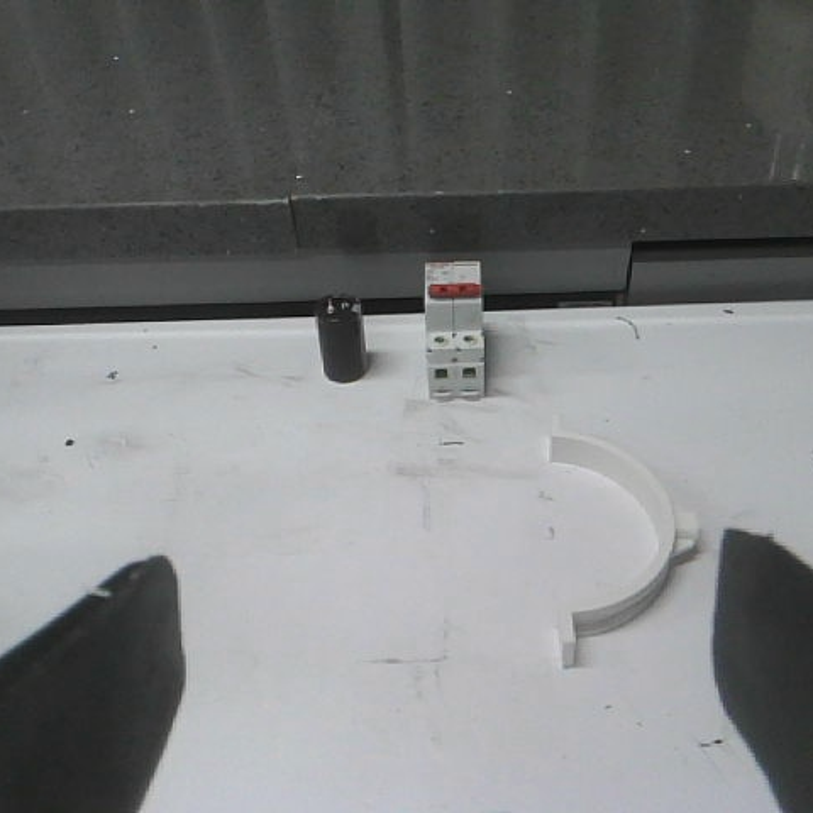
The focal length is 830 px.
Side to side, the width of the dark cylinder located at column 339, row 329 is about 3 cm.
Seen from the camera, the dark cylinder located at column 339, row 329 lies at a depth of 52 cm.
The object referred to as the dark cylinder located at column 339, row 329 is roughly 6 cm long.
